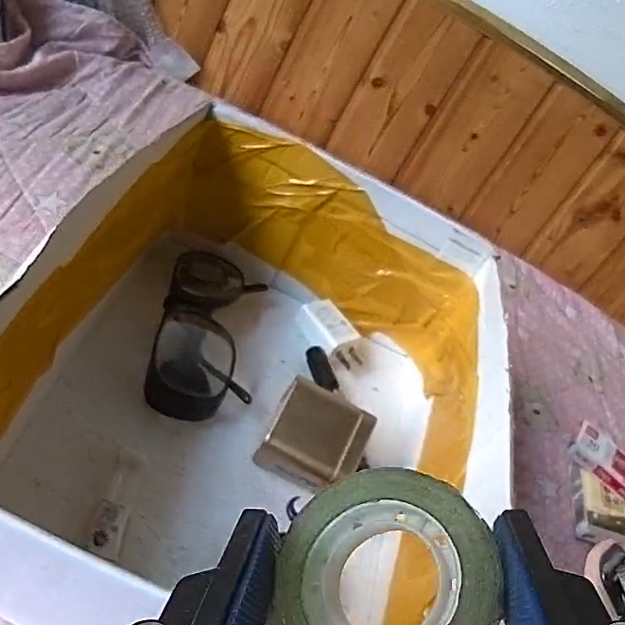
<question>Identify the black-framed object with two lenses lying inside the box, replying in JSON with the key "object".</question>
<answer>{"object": "glasses"}</answer>
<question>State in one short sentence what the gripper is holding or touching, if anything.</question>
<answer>The gripper is holding a green roll of tape.</answer>
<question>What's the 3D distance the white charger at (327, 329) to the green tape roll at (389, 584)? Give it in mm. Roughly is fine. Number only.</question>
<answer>183</answer>
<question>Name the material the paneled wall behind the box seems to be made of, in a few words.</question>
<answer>Wooden planks</answer>
